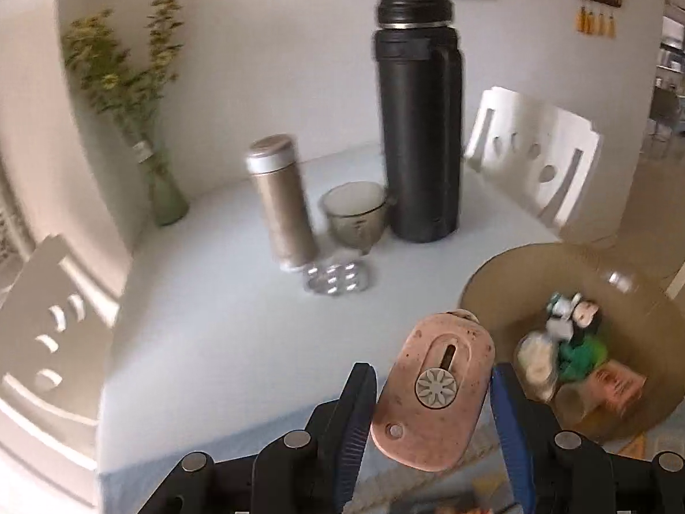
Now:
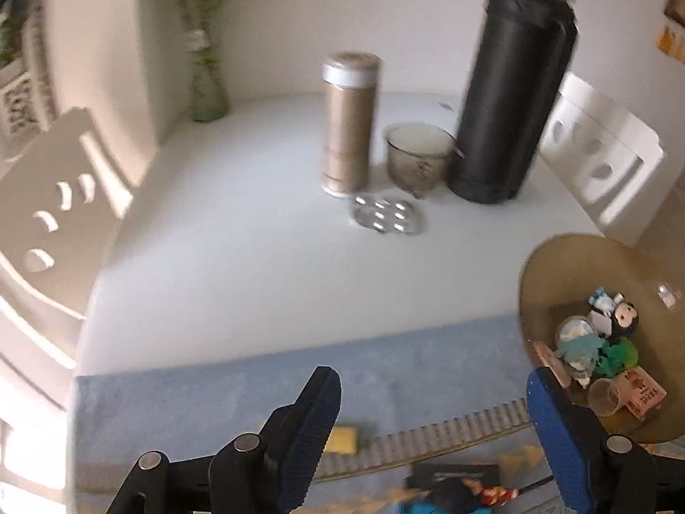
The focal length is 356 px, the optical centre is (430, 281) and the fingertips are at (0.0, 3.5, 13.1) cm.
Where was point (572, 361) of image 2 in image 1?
[533, 377]
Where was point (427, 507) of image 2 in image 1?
out of view
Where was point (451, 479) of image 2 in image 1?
[426, 511]
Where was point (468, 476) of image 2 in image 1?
[441, 505]
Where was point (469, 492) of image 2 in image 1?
out of view
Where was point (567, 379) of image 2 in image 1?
[532, 394]
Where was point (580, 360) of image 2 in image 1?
[541, 373]
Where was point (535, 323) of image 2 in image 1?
[496, 346]
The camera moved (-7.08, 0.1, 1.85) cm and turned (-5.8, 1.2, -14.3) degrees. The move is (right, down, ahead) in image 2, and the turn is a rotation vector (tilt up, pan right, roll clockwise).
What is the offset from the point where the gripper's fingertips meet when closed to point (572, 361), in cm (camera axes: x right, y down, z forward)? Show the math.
In image 1: (533, 377)
Lens distortion: too large to triangulate
Depth ≈ 34.3 cm
Right of the camera ≈ 14.9 cm
Down from the camera ≈ 8.4 cm
Offset = (right, down, depth) − fingertips = (14.9, 8.4, 34.3) − (0.0, 3.5, 13.1) = (14.9, 4.9, 21.2) cm
Between the fingers? no
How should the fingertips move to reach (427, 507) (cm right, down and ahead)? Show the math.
In image 1: out of view, so can't triangulate
Depth ≈ 24.2 cm
Right of the camera ≈ -0.2 cm
Down from the camera ≈ 18.0 cm
Offset = (right, down, depth) − fingertips = (-0.2, 18.0, 24.2) − (0.0, 3.5, 13.1) = (-0.2, 14.5, 11.1) cm
Between the fingers? no
